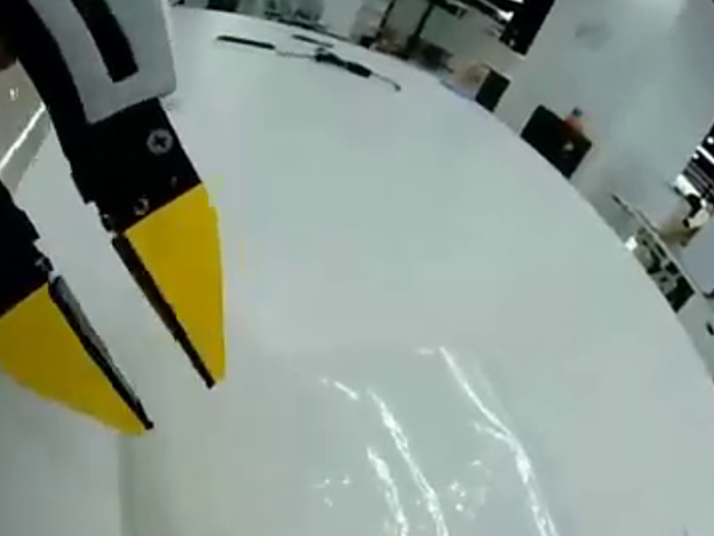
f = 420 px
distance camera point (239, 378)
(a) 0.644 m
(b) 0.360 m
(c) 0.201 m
(c)
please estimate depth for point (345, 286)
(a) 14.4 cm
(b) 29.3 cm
(b)
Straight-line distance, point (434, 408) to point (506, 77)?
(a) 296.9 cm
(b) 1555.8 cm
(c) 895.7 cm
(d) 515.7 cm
(a)
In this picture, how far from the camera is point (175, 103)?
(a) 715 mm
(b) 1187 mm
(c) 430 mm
(c)
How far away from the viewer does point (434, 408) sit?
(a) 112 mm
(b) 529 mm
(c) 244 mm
(c)
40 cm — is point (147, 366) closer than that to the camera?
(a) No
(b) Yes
(b)
